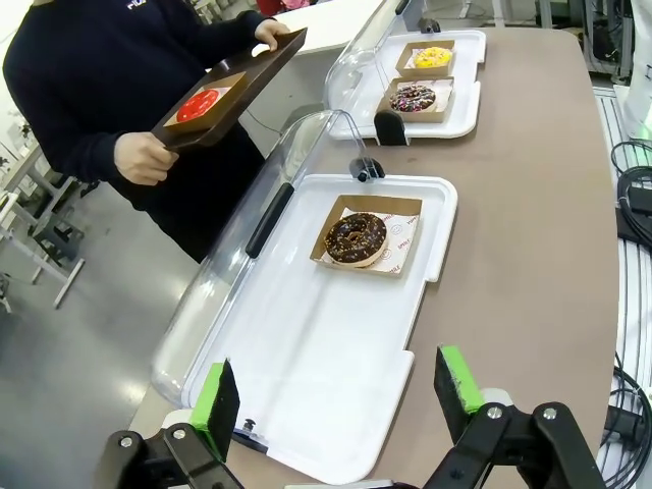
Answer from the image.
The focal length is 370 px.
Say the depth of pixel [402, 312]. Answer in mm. Approx. 470 mm
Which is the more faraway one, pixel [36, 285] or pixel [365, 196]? Pixel [36, 285]
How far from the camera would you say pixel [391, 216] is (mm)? Approx. 569 mm
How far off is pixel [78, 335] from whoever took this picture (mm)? Approx. 2205 mm
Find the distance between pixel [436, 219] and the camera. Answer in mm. Approx. 525 mm
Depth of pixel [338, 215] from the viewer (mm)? Approx. 594 mm
